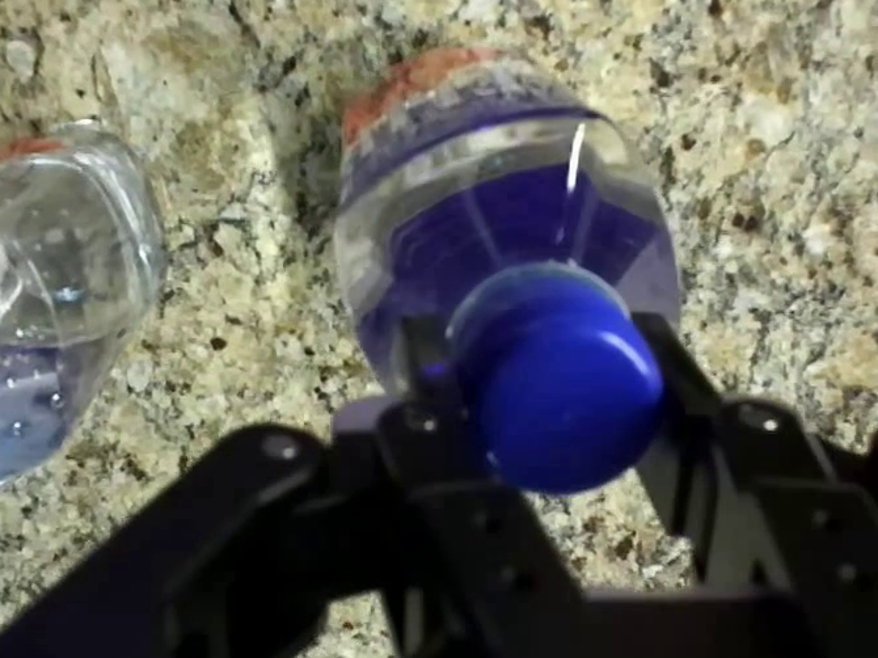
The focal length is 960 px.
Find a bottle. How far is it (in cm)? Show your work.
Pixel: (502, 231)
Edges: (338, 270), (676, 270)
Span in the image = 676 - 338 = 338 px
Real span: about 6.8 cm
Depth = focal length * real span / span in the image = 960 * 6.8 / 338 = 19.3 cm
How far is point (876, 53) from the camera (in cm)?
31.2
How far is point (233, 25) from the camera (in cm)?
30.8
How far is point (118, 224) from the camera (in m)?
0.27
